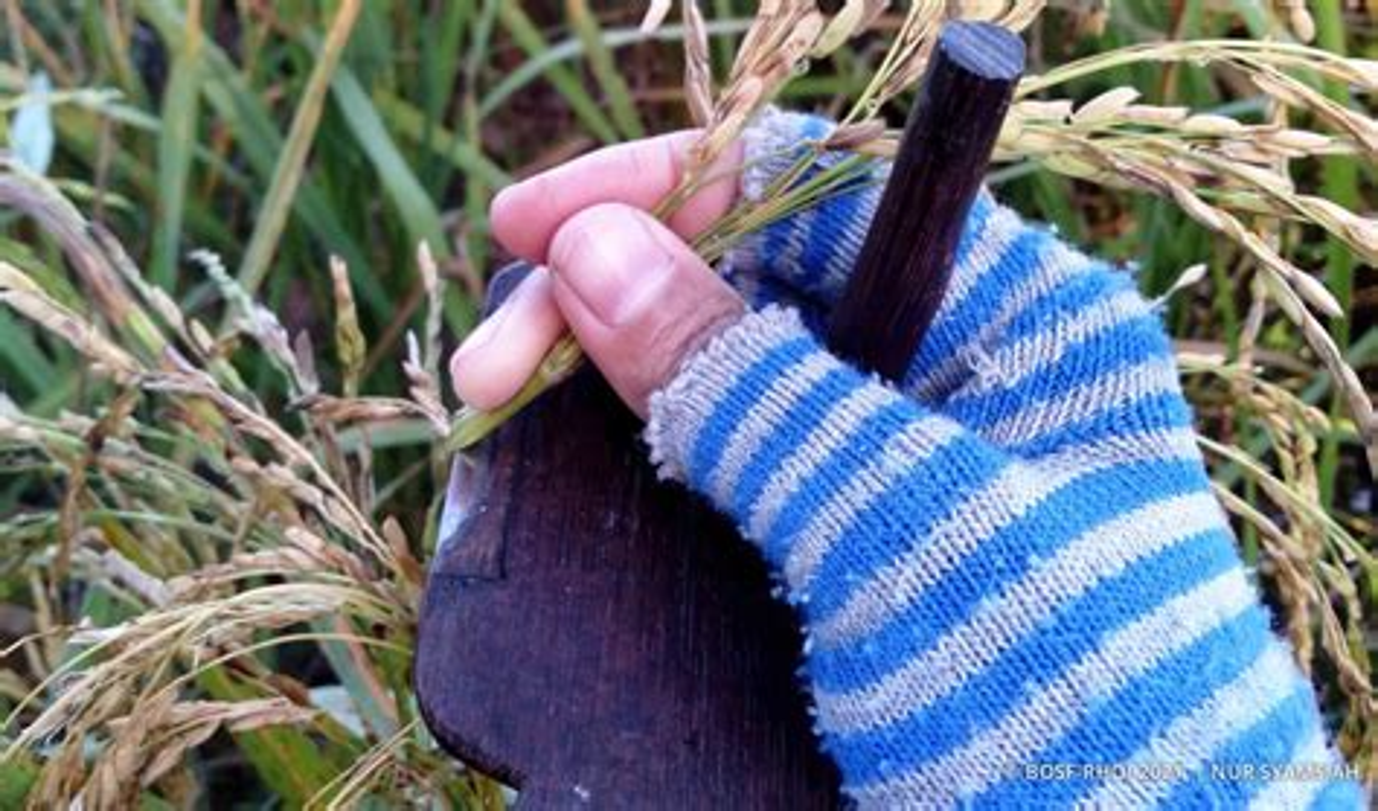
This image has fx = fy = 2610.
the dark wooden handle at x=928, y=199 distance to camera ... 35.7 cm
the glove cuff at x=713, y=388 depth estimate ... 39.3 cm
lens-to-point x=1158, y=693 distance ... 37.5 cm
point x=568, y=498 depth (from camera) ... 40.7 cm
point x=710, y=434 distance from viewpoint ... 39.0 cm
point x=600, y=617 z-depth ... 39.2 cm
